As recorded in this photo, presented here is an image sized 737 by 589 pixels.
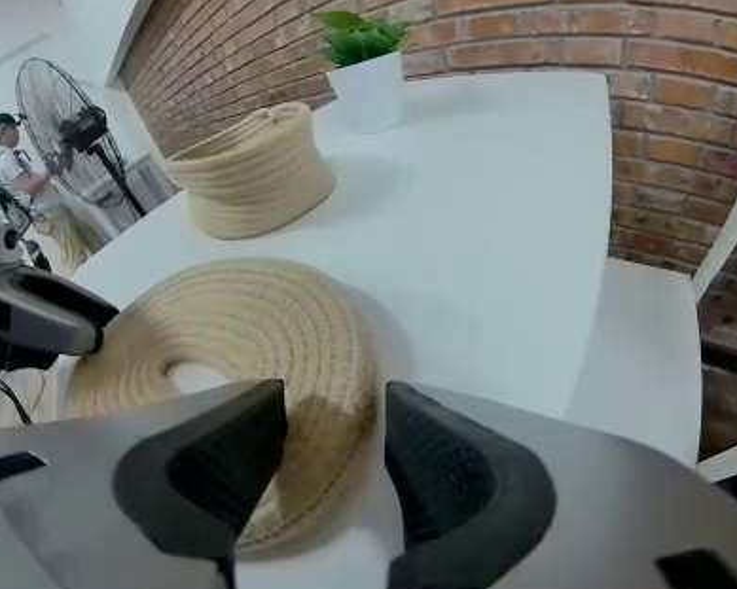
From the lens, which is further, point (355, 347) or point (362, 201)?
point (362, 201)

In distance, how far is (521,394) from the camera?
0.117 meters

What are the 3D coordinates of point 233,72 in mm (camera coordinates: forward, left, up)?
(850, 526, 873)

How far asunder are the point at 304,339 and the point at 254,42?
3.568ft

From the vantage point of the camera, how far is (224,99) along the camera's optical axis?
1003mm

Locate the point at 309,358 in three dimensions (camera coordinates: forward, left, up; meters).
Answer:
(0.135, 0.027, -0.031)

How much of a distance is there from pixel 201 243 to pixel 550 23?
27.14 inches

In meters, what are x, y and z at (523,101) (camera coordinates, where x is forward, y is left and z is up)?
(0.321, -0.225, 0.256)

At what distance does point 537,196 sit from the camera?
19.3 cm

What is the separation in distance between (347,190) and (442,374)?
0.203m

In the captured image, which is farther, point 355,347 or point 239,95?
point 239,95

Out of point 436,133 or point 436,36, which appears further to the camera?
point 436,36

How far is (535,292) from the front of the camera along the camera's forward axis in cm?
14.6

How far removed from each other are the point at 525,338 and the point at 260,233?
226 mm

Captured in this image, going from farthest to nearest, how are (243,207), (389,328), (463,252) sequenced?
(243,207) > (463,252) > (389,328)

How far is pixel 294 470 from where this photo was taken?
0.106 metres

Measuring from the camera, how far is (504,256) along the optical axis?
6.57 inches

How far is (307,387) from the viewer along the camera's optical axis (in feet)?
0.406

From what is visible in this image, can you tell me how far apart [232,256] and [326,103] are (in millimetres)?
764

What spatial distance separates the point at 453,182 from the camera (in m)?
0.231

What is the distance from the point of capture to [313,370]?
130mm

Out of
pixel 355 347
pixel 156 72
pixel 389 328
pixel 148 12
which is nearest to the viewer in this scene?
pixel 355 347
